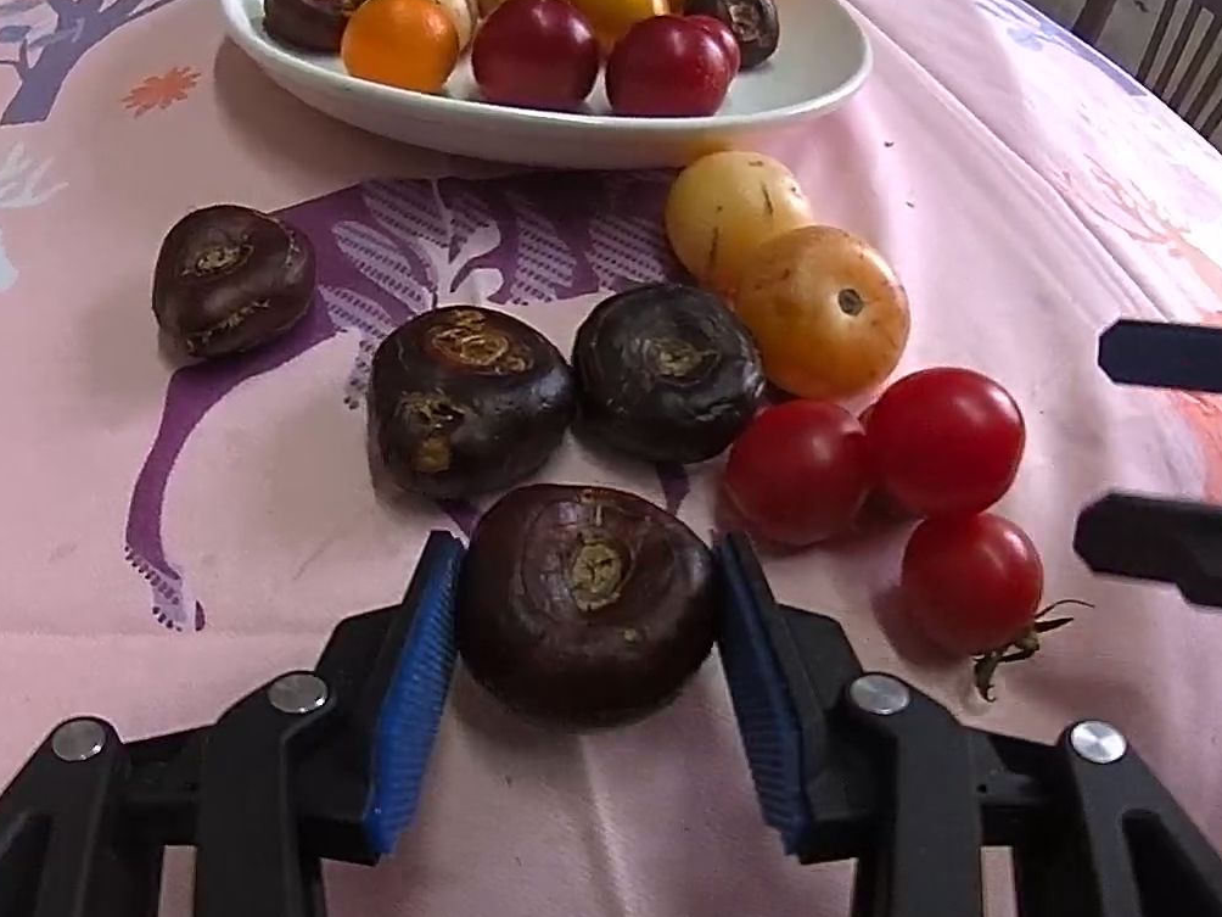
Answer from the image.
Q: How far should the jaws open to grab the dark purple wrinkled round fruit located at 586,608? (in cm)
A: 3.9 cm.
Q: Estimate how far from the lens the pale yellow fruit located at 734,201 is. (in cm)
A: 18.6 cm.
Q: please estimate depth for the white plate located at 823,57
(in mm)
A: 273 mm.
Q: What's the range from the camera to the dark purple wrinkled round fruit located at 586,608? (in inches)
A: 4.1 in.
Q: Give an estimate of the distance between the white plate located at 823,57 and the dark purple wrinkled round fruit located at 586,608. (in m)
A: 0.251 m.
